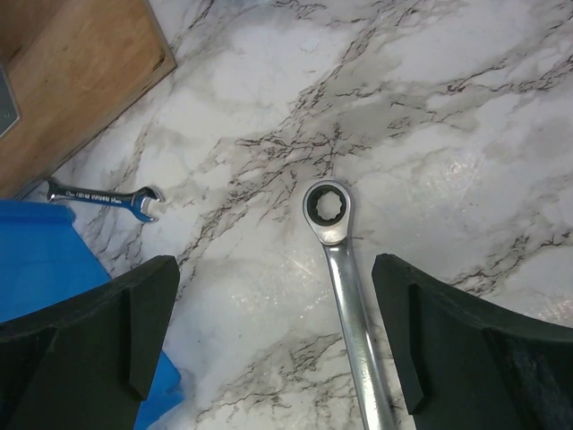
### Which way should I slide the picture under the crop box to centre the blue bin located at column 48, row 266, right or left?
right

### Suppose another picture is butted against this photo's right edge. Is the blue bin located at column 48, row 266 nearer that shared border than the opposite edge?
no

